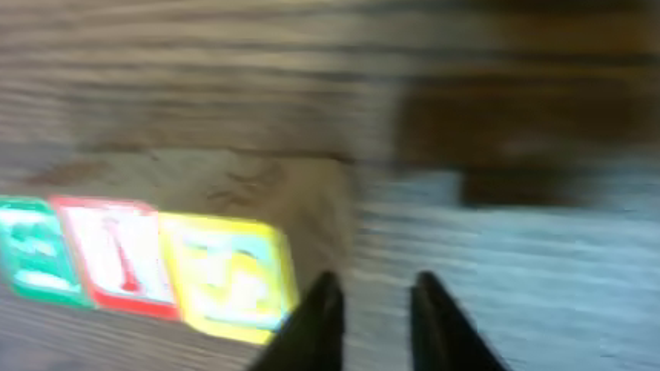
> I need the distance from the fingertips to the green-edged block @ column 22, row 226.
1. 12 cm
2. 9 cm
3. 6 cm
2
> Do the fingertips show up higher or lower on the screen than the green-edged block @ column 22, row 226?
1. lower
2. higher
1
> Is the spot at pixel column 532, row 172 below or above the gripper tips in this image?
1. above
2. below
1
